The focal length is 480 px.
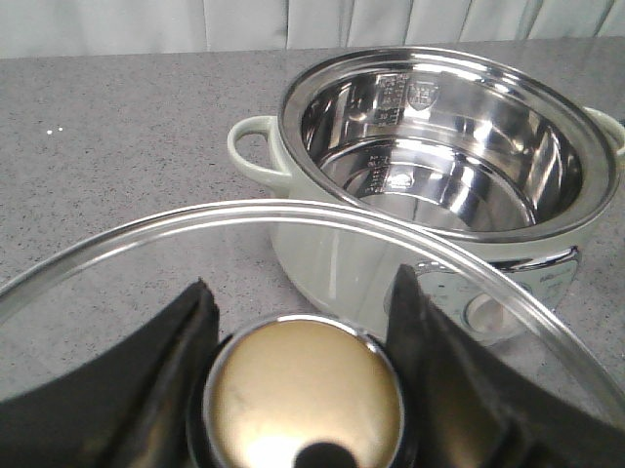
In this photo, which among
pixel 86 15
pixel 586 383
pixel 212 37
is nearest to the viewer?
pixel 586 383

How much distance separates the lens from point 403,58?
42.6 cm

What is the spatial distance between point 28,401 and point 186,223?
4.57 inches

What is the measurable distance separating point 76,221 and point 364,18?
50.2 cm

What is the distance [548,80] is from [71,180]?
642 mm

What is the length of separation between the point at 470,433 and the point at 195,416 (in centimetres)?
5.0

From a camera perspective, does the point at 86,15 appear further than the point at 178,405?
Yes

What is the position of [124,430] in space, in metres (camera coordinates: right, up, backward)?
(-0.027, -0.031, -0.068)

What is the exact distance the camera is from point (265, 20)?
678 mm

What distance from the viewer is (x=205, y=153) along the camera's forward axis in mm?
519

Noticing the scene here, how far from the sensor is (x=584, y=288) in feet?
1.361

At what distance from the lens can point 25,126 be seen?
1.745 ft

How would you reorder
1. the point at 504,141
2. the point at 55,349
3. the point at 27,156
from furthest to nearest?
the point at 27,156
the point at 504,141
the point at 55,349

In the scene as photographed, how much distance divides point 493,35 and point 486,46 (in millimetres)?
31

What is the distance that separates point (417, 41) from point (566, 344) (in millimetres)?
693

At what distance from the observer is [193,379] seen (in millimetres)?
100

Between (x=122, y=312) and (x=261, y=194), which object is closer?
(x=122, y=312)

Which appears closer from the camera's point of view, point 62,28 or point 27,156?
point 27,156

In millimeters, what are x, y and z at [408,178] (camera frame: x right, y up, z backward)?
(92, 33, -463)

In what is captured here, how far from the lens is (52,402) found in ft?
0.226

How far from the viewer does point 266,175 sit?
0.311 m

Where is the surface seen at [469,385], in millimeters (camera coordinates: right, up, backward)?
(26, -29, -81)

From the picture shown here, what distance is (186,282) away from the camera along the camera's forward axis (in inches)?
15.38
